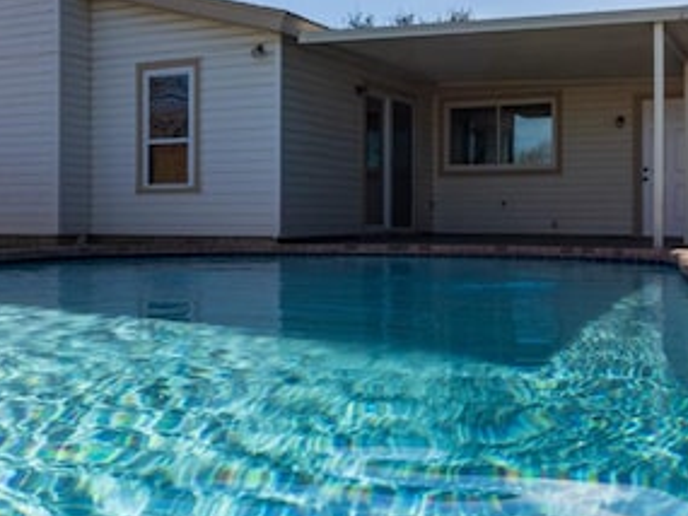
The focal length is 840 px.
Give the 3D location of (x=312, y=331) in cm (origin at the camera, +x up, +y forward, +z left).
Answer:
(-42, 494, 18)

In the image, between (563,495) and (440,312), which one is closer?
(563,495)

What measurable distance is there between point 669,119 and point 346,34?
5.29 metres

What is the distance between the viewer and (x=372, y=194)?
40.5 ft

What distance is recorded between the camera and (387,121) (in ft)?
40.6

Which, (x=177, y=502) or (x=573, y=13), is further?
(x=573, y=13)

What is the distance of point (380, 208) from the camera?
12519mm

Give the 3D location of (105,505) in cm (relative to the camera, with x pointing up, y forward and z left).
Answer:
(-64, 228, 63)

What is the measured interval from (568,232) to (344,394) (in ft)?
32.4

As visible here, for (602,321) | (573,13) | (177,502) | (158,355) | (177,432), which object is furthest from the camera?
(573,13)

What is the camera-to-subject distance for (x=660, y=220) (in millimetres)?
9031

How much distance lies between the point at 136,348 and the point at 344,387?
1380 mm

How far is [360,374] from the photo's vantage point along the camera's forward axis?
3.79 metres

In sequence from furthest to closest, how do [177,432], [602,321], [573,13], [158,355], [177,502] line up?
1. [573,13]
2. [602,321]
3. [158,355]
4. [177,432]
5. [177,502]

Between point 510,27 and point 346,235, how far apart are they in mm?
4081

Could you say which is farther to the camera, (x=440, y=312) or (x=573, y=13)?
(x=573, y=13)

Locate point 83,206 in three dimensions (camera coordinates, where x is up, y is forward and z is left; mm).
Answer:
(709, 11238, 3479)

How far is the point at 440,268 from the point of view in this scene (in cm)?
855

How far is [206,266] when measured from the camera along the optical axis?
357 inches

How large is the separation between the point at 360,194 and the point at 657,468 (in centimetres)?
957

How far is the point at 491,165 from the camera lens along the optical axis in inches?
512

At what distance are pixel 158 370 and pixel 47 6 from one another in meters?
8.29

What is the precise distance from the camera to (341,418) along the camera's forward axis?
308 centimetres
